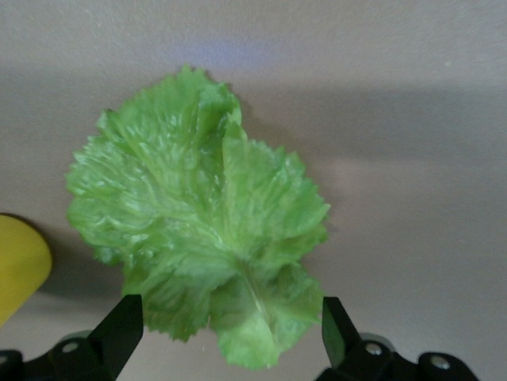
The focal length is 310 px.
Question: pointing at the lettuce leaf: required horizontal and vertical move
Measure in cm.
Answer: Left by 1.6 centimetres / up by 4.9 centimetres.

